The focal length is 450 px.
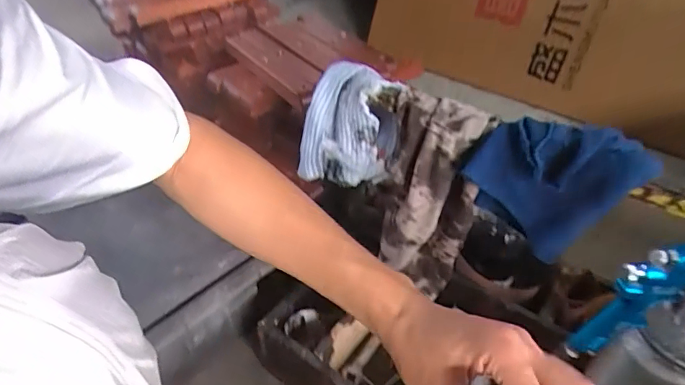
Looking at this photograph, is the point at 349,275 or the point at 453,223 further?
the point at 453,223

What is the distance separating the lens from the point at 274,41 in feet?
2.799

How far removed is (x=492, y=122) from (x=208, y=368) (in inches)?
19.53

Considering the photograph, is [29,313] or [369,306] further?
[369,306]

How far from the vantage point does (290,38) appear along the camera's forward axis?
32.68 inches

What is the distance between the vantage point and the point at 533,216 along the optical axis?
440 mm

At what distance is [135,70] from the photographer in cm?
36.1

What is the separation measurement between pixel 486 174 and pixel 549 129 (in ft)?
0.231

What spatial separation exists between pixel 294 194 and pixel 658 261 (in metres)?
0.290

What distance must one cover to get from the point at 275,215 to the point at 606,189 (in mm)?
284

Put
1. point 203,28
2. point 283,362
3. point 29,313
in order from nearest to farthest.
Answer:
point 29,313, point 283,362, point 203,28

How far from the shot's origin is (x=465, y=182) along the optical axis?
0.458 meters

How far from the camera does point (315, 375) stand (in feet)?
1.903

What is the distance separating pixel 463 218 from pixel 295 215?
22.0 centimetres

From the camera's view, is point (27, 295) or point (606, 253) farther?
point (606, 253)

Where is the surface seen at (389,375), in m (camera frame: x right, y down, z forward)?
(0.065, 0.256, 0.638)

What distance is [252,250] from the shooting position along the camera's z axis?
1.243 ft

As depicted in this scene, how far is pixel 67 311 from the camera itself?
166 millimetres

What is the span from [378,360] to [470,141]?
367mm

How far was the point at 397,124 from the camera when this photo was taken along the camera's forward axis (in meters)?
0.517

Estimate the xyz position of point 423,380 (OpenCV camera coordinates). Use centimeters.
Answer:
(5.2, 12.0, 29.0)

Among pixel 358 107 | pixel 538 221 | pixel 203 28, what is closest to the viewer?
pixel 538 221

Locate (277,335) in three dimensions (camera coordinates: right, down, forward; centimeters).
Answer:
(-8.6, 18.9, 59.9)
